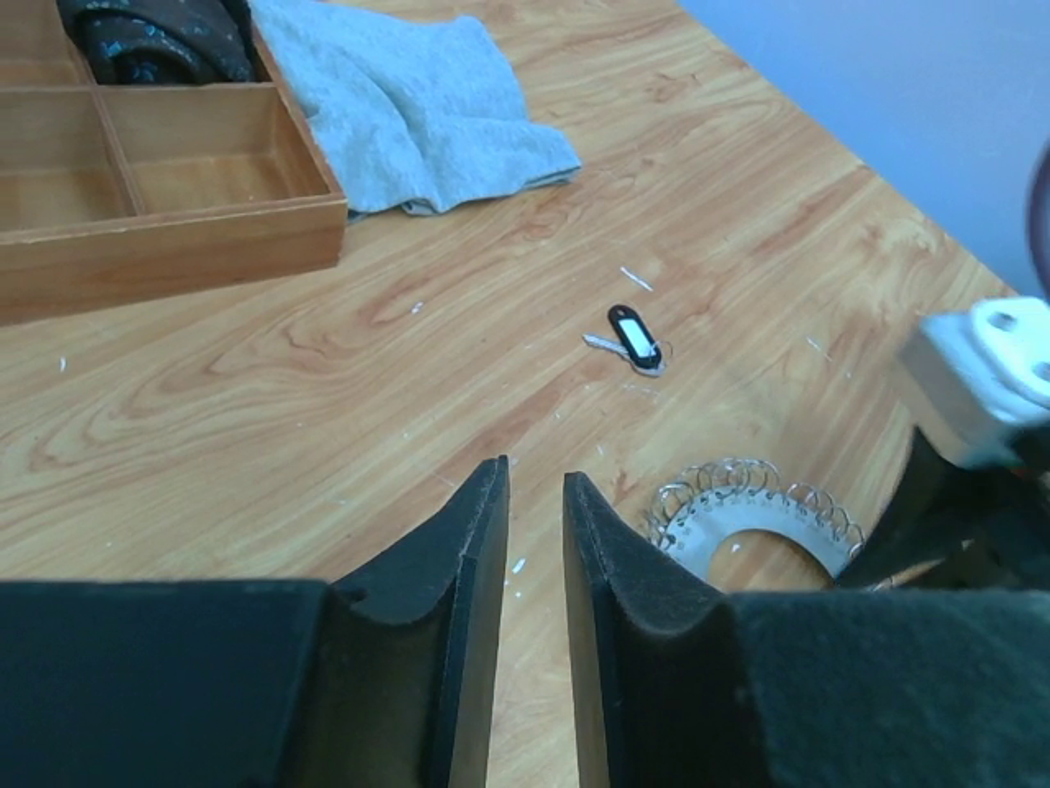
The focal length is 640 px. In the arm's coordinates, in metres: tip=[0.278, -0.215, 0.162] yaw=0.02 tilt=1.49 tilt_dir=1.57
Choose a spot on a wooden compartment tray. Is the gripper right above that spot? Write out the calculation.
Wooden compartment tray: pixel (184, 176)
Where the gripper would land: (421, 640)
Gap right in the image ≈ -0.162 m
Gap up in the image ≈ 0.219 m
Image right, in the arm's axes = (cos(yaw), sin(yaw)) = (cos(0.02), sin(0.02)) = (1.000, 0.020)
Image up, in the arm's axes = (-sin(yaw), cos(yaw)) = (-0.020, 1.000)
Move = gap right × image right + gap up × image up = -0.162 × (1.000, 0.020) + 0.219 × (-0.020, 1.000) = (-0.166, 0.216) m
Goal = tip + move = (0.278, -0.215) + (-0.166, 0.216) = (0.112, 0.001) m
Distance to move = √((-0.166)² + 0.216²) = 0.272 m
Lined up (within 0.02 m)? 0.272 ≥ 0.02, so no
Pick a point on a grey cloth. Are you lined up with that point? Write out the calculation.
Grey cloth: pixel (417, 114)
Where the gripper would land: (421, 640)
Gap right in the image ≈ -0.049 m
Gap up in the image ≈ 0.300 m
Image right, in the arm's axes = (cos(yaw), sin(yaw)) = (cos(0.02), sin(0.02)) = (1.000, 0.020)
Image up, in the arm's axes = (-sin(yaw), cos(yaw)) = (-0.020, 1.000)
Move = gap right × image right + gap up × image up = -0.049 × (1.000, 0.020) + 0.300 × (-0.020, 1.000) = (-0.055, 0.299) m
Goal = tip + move = (0.278, -0.215) + (-0.055, 0.299) = (0.223, 0.084) m
Distance to move = √((-0.055)² + 0.299²) = 0.304 m
Lined up (within 0.02 m)? 0.304 ≥ 0.02, so no
